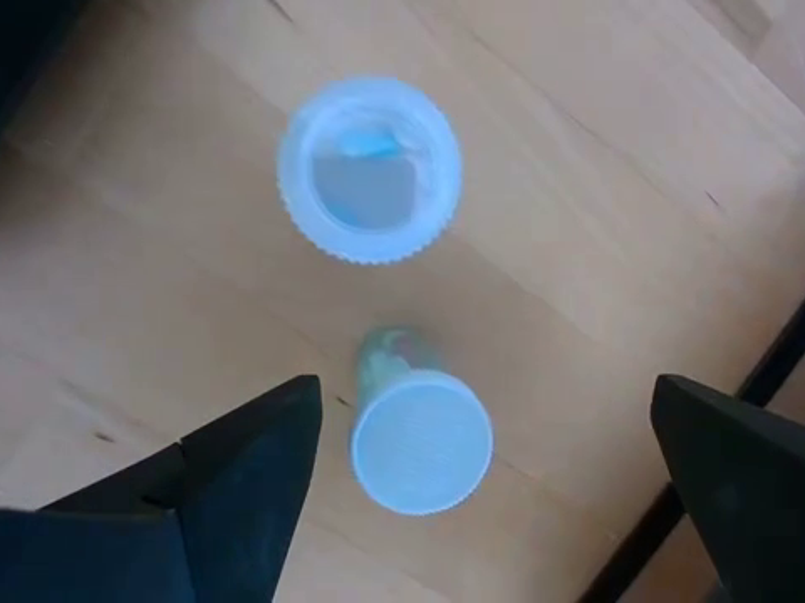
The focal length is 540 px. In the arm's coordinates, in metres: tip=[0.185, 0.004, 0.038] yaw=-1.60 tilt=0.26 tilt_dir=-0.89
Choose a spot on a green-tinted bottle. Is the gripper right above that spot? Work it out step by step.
Green-tinted bottle: at (420, 439)
Where the gripper would land: (479, 400)
Gap right in the image ≈ -0.014 m
Gap up in the image ≈ -0.003 m
Image right, in the arm's axes = (cos(yaw), sin(yaw)) = (cos(-1.60), sin(-1.60)) = (-0.029, -1.000)
Image up, in the arm's axes = (-sin(yaw), cos(yaw)) = (1.000, -0.029)
Move = gap right × image right + gap up × image up = -0.014 × (-0.029, -1.000) + (-0.003) × (1.000, -0.029) = (-0.003, 0.014) m
Target = tip + move = (0.185, 0.004) + (-0.003, 0.014) = (0.182, 0.018) m
Length of the move = √((-0.003)² + 0.014²) = 0.014 m
Lined up (within 0.02 m)? 0.014 < 0.02, so yes
